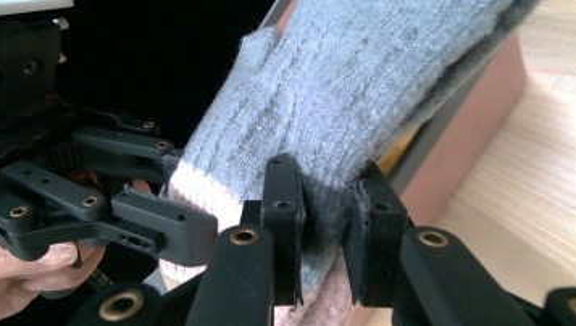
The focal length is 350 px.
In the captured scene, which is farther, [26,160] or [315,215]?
[26,160]

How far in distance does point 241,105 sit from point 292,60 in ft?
0.084

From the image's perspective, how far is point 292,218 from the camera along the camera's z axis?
0.071 meters

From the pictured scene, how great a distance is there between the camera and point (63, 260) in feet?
0.530

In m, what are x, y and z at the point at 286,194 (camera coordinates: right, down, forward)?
(0.000, 0.007, 0.078)

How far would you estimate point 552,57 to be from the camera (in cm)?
22.5

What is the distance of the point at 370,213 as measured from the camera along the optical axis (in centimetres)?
7.2

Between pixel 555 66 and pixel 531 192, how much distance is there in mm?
84

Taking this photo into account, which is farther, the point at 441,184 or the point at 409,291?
the point at 441,184

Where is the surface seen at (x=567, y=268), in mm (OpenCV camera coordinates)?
(146, 55, 186)

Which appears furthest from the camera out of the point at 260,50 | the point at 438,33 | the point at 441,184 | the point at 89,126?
the point at 441,184

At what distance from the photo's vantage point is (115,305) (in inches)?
2.12

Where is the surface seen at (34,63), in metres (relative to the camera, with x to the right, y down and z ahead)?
(-0.115, -0.045, 0.155)

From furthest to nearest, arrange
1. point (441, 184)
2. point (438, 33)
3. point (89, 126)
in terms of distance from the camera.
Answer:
point (441, 184), point (89, 126), point (438, 33)

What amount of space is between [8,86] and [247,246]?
0.496ft

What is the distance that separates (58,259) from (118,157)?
0.053m

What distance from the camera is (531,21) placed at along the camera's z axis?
242 millimetres

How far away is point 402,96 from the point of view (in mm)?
83

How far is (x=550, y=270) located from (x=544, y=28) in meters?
0.158

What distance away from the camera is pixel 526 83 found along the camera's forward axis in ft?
0.751

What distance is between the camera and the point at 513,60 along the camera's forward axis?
7.75 inches

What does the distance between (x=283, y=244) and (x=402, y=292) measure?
0.026m

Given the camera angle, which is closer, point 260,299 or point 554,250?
point 260,299
